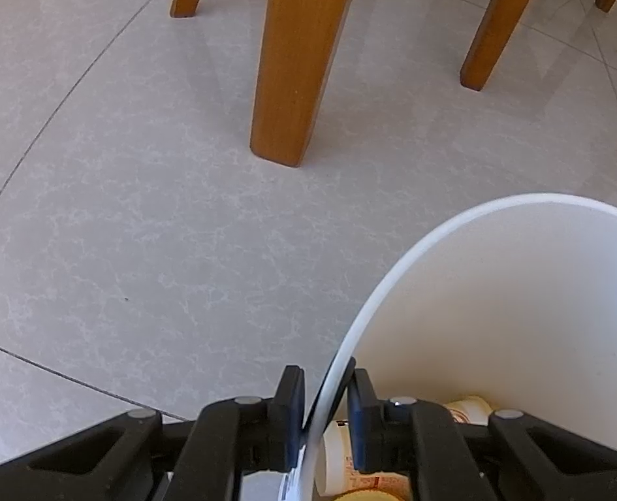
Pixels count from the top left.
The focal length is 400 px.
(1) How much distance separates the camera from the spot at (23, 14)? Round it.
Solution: Approx. 21in
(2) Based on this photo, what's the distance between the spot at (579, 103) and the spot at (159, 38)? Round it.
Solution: Approx. 26in
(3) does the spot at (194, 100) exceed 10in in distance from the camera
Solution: Yes
